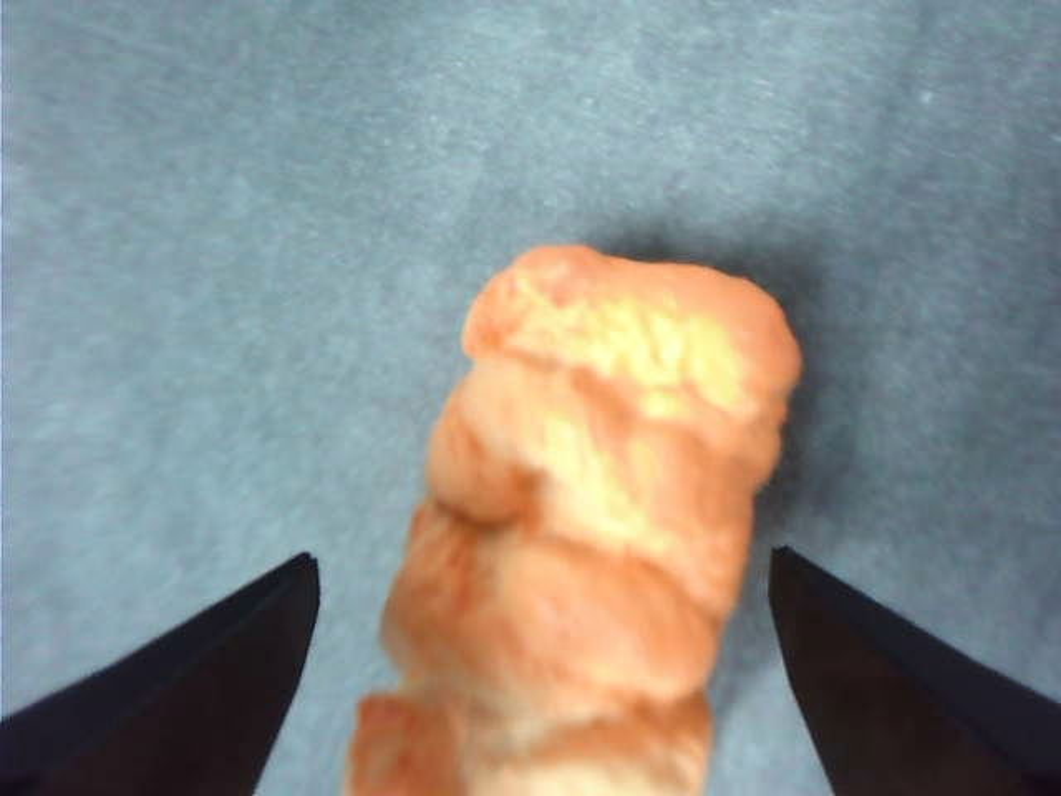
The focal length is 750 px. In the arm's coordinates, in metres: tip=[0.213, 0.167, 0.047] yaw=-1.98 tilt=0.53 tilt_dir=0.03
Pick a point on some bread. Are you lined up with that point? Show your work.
Bread: at (595, 498)
Spot straight below the gripper: (549, 575)
Offset right in the picture ≈ 0.010 m
Offset up in the picture ≈ 0.013 m
Picture right, in the arm's axes = (cos(yaw), sin(yaw)) = (cos(-1.98), sin(-1.98)) = (-0.398, -0.917)
Picture up, in the arm's axes = (-sin(yaw), cos(yaw)) = (0.917, -0.398)
Move = offset right * picture right + offset up * picture up = 0.010 * (-0.398, -0.917) + 0.013 * (0.917, -0.398) = (0.008, -0.014) m
Goal = tip + move = (0.213, 0.167) + (0.008, -0.014) = (0.221, 0.153) m
Length of the move = sqrt(0.008^2 + (-0.014)^2) = 0.016 m
Lined up (within 0.02 m)? 0.016 < 0.02, so yes
